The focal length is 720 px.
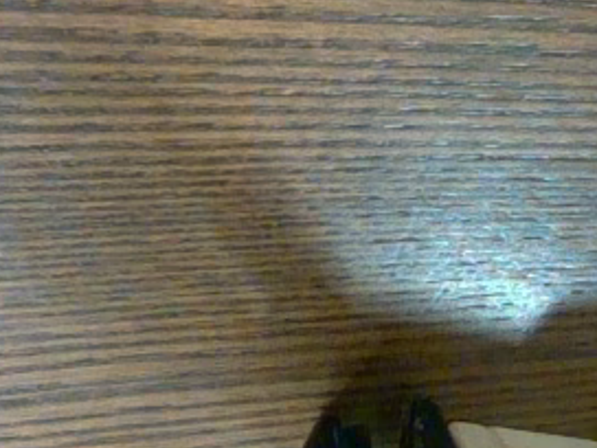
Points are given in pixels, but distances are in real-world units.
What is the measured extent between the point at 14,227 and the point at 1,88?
0.015 meters

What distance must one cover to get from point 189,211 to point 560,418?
0.209 ft

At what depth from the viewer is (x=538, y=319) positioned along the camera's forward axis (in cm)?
9.5

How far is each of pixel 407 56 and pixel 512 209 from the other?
0.024m

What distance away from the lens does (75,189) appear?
0.076 m

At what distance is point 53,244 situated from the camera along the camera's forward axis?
0.259 ft

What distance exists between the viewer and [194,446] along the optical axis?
0.094m

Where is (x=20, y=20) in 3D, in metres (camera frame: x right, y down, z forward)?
(-0.026, -0.019, 0.068)

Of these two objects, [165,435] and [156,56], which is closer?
[156,56]

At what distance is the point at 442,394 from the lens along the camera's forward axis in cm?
9.8

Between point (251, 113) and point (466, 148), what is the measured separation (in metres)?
0.025

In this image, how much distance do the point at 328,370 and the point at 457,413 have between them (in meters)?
0.022

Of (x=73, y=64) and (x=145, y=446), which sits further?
(x=145, y=446)

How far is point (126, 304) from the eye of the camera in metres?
0.083

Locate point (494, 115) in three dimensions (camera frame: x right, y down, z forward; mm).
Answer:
(23, -12, 80)

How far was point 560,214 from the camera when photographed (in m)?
0.088

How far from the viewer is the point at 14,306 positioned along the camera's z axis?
8.1 centimetres

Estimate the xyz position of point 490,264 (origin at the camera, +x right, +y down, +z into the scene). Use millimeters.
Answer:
(25, 5, 89)

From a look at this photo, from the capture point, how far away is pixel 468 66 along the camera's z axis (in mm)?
77
